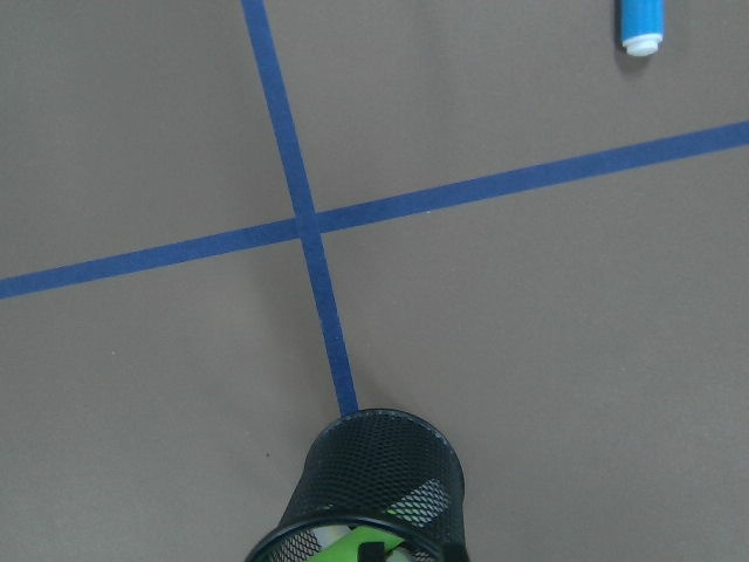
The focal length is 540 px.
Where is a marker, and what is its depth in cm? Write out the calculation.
Pixel: (640, 29)
Edge pixels: (622, 28), (662, 28)
Apparent size = 662 − 622 = 40 px
Actual size ≈ 1.5 cm
Depth = focal length × actual size ÷ apparent size = 540 × 1.5 ÷ 40 = 20.2 cm
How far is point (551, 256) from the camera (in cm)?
25.0
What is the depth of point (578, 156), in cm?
24.1
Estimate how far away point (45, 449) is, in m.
0.300
